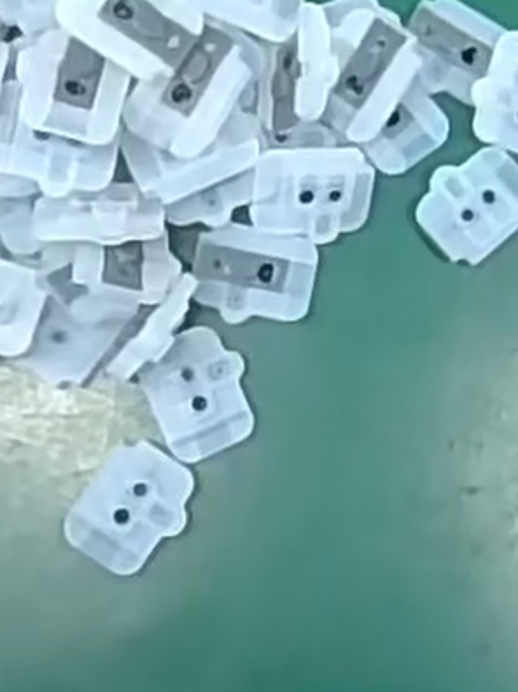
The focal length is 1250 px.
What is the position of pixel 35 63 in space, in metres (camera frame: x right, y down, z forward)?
(-0.036, -0.046, 0.202)

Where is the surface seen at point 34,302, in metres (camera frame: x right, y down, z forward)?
(-0.038, -0.008, 0.216)

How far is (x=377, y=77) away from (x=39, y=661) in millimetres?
115

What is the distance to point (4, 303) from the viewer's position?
0.215 metres

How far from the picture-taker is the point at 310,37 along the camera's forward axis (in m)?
0.212

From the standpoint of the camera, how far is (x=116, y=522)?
219 millimetres

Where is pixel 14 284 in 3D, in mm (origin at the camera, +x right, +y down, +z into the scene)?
(-41, -11, 216)

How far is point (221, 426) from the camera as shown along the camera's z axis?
8.74 inches

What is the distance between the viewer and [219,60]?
20.6cm

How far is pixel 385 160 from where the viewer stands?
220 millimetres

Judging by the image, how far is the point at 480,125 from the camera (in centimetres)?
22.3

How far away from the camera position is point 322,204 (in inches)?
8.60

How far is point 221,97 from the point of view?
207 millimetres
